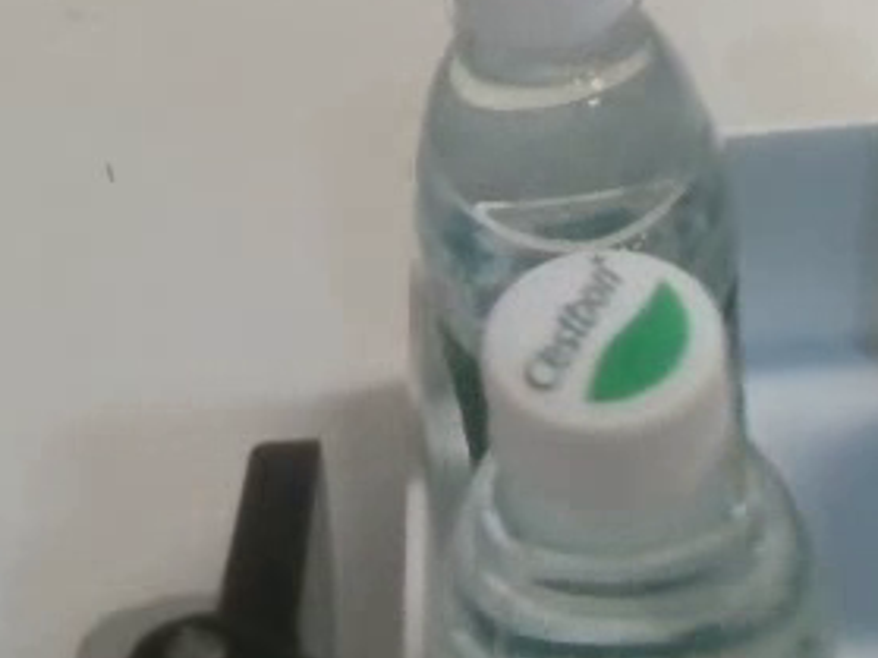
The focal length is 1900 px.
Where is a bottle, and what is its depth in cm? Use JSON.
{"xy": [627, 615], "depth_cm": 25.6}
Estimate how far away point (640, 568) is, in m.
0.253
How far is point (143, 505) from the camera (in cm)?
47.1
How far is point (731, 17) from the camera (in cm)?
57.1
